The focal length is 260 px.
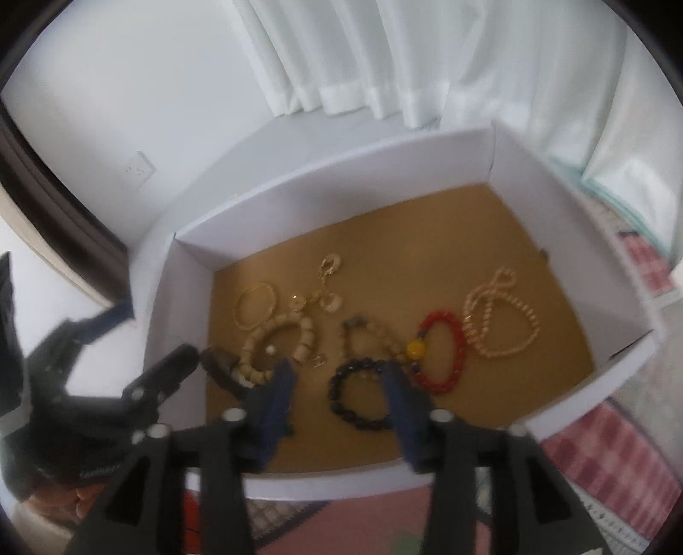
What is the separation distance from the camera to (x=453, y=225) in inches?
11.57

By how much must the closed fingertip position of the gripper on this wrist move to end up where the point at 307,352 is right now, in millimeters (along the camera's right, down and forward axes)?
(-31, 24, 136)

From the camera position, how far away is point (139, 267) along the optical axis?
527 mm

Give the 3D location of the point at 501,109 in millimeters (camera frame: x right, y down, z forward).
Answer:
(271, -305, 288)

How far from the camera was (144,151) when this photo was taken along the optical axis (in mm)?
509

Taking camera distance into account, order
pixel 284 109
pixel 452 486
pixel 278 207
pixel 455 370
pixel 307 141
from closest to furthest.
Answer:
pixel 452 486 < pixel 455 370 < pixel 278 207 < pixel 307 141 < pixel 284 109

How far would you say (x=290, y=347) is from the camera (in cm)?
28.1

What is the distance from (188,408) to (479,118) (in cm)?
60.2

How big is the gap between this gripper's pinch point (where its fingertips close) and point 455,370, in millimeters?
141

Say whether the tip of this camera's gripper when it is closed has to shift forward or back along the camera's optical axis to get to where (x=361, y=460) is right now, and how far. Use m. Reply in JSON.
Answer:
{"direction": "forward", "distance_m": 0.075}

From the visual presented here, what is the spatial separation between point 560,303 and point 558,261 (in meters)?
0.046

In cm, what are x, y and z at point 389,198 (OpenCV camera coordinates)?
(6.9, -12.8, 33.0)

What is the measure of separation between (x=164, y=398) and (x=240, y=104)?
0.853m

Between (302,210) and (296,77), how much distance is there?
1.824 ft

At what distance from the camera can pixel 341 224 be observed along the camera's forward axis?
0.347 metres

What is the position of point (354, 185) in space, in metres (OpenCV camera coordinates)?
(0.021, -0.133, 0.303)

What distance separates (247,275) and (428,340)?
0.838ft

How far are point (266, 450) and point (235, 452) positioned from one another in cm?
1.0

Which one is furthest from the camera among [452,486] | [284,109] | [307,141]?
[284,109]

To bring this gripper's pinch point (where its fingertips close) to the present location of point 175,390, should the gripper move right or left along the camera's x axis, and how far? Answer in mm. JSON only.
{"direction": "left", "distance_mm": 89}

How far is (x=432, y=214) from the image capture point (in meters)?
0.311

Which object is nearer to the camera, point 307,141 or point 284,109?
point 307,141

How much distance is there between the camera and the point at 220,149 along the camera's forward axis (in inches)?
26.53

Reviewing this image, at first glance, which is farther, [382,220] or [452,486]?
[382,220]

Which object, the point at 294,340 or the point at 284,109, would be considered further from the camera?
the point at 284,109

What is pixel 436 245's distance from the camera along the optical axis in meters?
0.288

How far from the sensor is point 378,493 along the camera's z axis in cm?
11.1
